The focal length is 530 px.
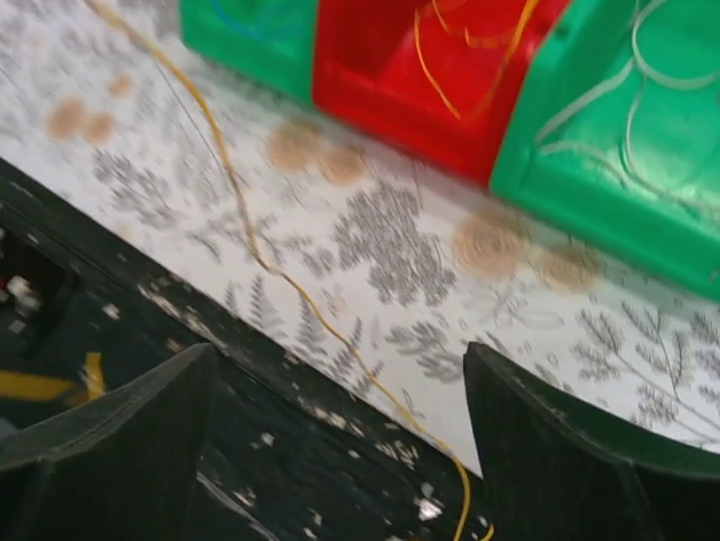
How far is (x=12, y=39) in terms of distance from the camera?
1.580 ft

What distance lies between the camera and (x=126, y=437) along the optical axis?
0.09 metres

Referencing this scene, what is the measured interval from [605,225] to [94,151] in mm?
364

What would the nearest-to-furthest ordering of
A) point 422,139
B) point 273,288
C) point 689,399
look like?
point 689,399
point 422,139
point 273,288

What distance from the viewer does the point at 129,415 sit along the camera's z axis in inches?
3.54

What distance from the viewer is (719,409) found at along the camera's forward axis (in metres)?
0.24

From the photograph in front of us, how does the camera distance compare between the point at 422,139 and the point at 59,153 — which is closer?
the point at 422,139

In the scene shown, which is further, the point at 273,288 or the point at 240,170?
the point at 240,170

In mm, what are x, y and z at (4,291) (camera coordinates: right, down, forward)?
(-268, 15, 384)

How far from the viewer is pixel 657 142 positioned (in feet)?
0.91

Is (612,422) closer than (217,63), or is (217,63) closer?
(612,422)

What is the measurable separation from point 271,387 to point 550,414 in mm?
234

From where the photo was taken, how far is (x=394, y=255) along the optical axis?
0.30 m

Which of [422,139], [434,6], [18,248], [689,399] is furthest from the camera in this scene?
[18,248]

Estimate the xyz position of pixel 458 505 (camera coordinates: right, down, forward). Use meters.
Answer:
(0.049, 0.117, 0.259)

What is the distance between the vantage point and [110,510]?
8.1cm

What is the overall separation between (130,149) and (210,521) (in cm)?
27.0

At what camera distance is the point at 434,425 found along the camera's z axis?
269mm

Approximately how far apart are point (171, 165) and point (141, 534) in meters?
0.32

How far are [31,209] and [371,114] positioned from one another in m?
0.29

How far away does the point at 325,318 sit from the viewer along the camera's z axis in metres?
0.30

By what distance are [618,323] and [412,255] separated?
0.11 metres

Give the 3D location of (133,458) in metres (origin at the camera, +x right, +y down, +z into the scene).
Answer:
(-0.040, 0.033, 0.090)
